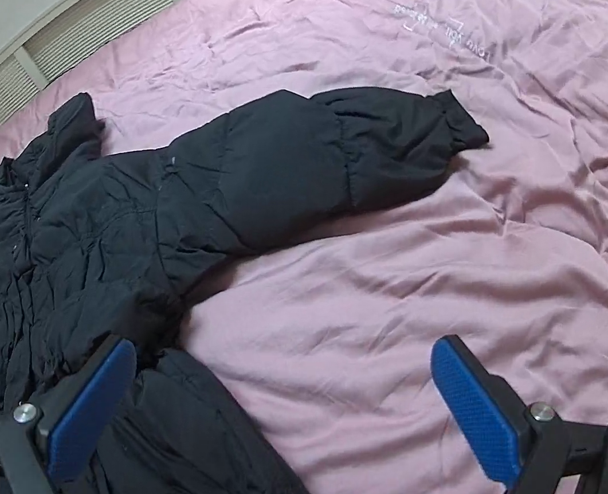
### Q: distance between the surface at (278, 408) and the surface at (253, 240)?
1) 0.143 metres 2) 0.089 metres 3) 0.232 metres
1) 0.143 metres

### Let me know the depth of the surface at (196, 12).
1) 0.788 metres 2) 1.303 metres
1) 0.788 metres

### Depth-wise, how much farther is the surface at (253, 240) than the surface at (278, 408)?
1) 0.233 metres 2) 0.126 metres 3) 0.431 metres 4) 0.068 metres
4) 0.068 metres

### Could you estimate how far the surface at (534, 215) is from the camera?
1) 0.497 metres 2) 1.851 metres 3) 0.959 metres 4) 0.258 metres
4) 0.258 metres

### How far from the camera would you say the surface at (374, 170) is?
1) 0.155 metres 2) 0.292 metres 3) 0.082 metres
2) 0.292 metres

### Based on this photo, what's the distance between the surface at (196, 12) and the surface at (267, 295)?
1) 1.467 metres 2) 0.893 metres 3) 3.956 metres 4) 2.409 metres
2) 0.893 metres

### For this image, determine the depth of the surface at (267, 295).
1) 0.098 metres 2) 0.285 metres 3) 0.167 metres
2) 0.285 metres

